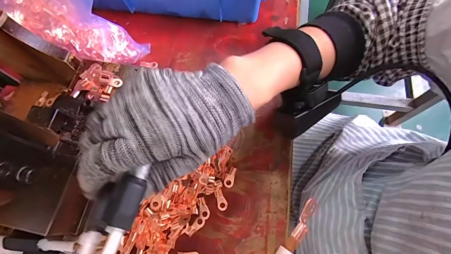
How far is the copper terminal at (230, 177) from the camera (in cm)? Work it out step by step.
Edges: (231, 166), (227, 187)
Real size ≈ 2.6 cm
Apparent size = √((231 − 227)² + (187 − 166)²) = 21 px
Focal length ≈ 240 px
Depth = focal length × real size ÷ apparent size = 240 × 2.6 ÷ 21 = 29.7 cm
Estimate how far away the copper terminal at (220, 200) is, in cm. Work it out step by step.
Edges: (218, 187), (224, 211)
Real size ≈ 2.9 cm
Apparent size = √((224 − 218)² + (211 − 187)²) = 25 px
Depth = focal length × real size ÷ apparent size = 240 × 2.9 ÷ 25 = 27.8 cm
